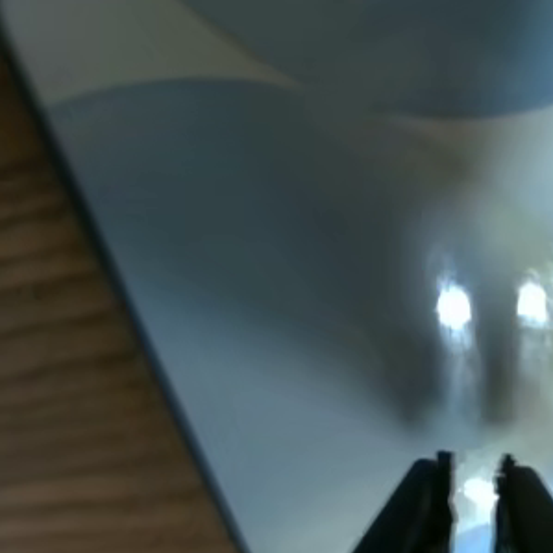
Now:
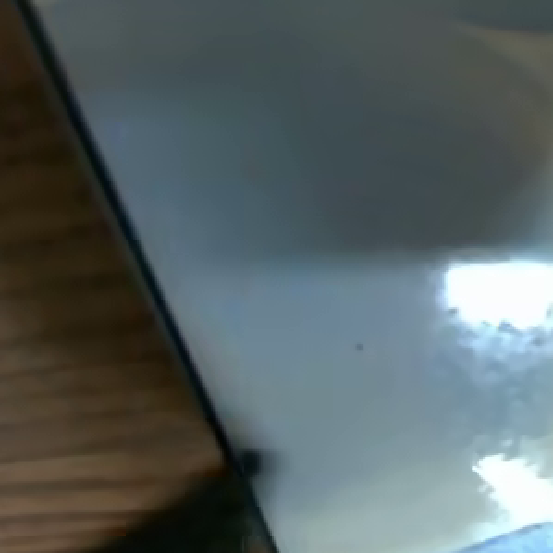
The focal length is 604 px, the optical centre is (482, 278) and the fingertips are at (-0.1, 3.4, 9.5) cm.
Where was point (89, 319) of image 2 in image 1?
[76, 352]
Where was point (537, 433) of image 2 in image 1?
[476, 445]
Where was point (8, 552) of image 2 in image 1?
out of view
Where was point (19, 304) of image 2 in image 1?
[18, 344]
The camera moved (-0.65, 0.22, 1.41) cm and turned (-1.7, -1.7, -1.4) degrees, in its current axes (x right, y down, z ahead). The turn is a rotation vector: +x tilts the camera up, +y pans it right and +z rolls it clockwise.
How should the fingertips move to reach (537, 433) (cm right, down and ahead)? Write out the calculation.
In image 1: (476, 445)
Lens distortion: small
Corrected for the turn = (476, 445) rotated by (1.7, 1.7, 1.4) degrees = (490, 426)
Shift in x = 490 − 537 = -47 px
Pixels from centre = 490 − 482 = 8 px
Depth = (focal length × move right − pixels from centre × move ahead) ÷ shift = (604 × (-0.65) − 8 × 1.41) ÷ (-47) = (-392.6 − 11.28) ÷ (-47) = -403.88 ÷ (-47) = 8.6 cm
Right of the camera = (x − centre x) × depth ÷ focal length = (537 − 482) × 8.6 ÷ 604 = 0.8 cm
Down from the camera = (y − centre y) × depth ÷ focal length = (433 − 278) × 8.6 ÷ 604 = 2.2 cm
Offset = (right, down, depth) − fingertips = (0.8, 2.2, 8.6) − (-0.1, 3.4, 9.5) = (0.9, -1.2, -0.9) cm
Between the fingers? maybe
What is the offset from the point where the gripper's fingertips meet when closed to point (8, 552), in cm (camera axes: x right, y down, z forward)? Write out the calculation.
In image 1: out of view, so can't triangulate
Depth by eye ≈ 11.8 cm
Right of the camera = (x − centre x) × depth ÷ focal length = (8 − 482) × 11.8 ÷ 604 = -9.3 cm
Down from the camera = (y − centre y) × depth ÷ focal length = (552 − 278) × 11.8 ÷ 604 = 5.4 cm
Offset = (right, down, depth) − fingertips = (-9.3, 5.4, 11.8) − (-0.1, 3.4, 9.5) = (-9.2, 2.0, 2.3) cm
Between the fingers? no
